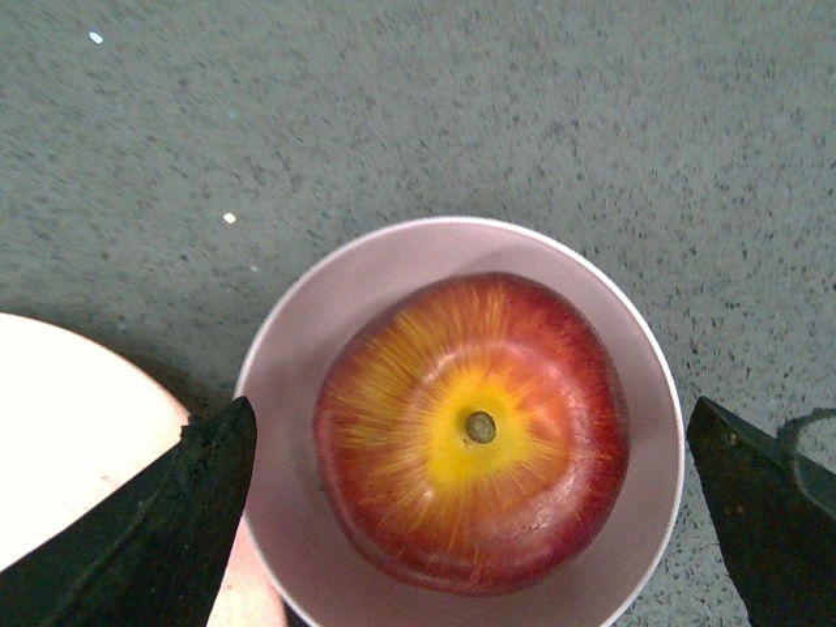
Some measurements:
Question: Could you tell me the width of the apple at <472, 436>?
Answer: approx. 70 mm

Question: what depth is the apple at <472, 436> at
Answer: approx. 111 mm

